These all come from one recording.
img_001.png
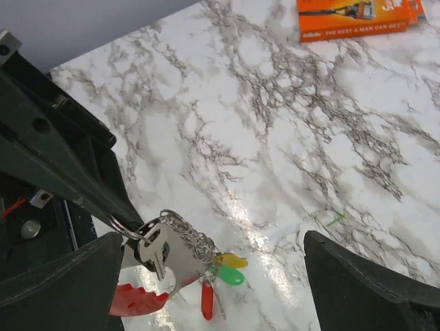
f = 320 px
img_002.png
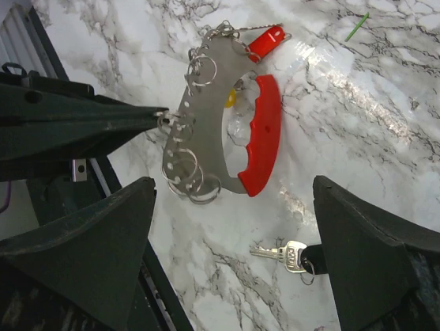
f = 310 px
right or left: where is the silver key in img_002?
right

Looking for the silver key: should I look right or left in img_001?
left

